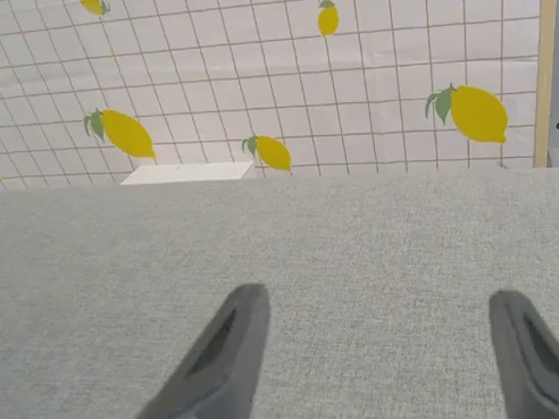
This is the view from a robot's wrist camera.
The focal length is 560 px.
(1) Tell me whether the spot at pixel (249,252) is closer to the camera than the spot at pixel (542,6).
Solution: yep
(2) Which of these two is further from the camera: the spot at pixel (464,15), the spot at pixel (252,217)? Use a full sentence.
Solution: Out of the spot at pixel (464,15) and the spot at pixel (252,217), the one further from the camera is the spot at pixel (464,15).
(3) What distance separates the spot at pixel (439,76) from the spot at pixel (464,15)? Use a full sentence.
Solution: In the real scene, the spot at pixel (439,76) and the spot at pixel (464,15) are separated by 8.9 centimetres, point to point.
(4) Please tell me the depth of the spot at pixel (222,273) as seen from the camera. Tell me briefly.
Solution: The spot at pixel (222,273) sits 28.1 centimetres from the camera.
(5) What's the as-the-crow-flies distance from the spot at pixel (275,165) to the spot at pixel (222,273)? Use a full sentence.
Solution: Measured in 3D, the distance from the spot at pixel (275,165) to the spot at pixel (222,273) is 67.3 centimetres.
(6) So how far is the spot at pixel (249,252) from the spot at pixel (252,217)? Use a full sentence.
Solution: The distance from the spot at pixel (249,252) to the spot at pixel (252,217) is 4.2 centimetres.
